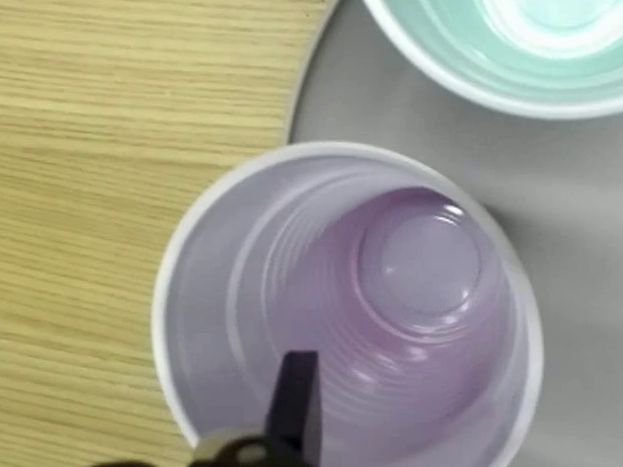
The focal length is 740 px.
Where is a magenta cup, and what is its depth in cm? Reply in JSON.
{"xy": [339, 256], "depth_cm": 27.2}
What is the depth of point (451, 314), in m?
0.285
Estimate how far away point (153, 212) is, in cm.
30.8
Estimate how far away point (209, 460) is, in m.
0.115
